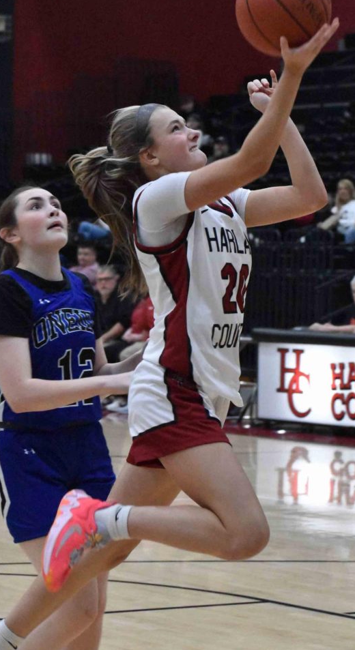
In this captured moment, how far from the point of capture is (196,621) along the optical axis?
482 cm

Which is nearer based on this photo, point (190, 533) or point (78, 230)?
point (190, 533)

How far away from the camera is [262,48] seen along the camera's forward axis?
3.42 meters

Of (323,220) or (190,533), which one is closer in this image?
(190,533)

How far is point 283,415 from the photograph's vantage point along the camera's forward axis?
36.9ft

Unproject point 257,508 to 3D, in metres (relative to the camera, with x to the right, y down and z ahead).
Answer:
(0.19, 0.45, 3.23)

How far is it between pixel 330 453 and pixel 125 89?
12.1m

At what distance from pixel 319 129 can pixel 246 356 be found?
625 centimetres

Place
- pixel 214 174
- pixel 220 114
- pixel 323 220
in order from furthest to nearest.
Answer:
pixel 220 114, pixel 323 220, pixel 214 174

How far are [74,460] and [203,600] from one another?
182 cm

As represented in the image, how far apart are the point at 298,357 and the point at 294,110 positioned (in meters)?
9.35

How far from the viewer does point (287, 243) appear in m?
13.1

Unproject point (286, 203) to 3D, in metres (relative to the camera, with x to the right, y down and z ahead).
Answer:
(0.30, -0.33, 3.56)

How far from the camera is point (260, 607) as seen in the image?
5100mm

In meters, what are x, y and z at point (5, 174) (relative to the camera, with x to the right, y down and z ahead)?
(-2.53, -2.22, 19.30)

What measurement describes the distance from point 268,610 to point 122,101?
54.0ft

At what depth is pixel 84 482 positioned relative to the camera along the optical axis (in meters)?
3.59

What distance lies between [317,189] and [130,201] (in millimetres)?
520

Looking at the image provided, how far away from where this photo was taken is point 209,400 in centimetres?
336

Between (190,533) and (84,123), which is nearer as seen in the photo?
(190,533)

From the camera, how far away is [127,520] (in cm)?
324

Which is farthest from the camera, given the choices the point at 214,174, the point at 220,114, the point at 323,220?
the point at 220,114

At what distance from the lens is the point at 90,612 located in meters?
3.42
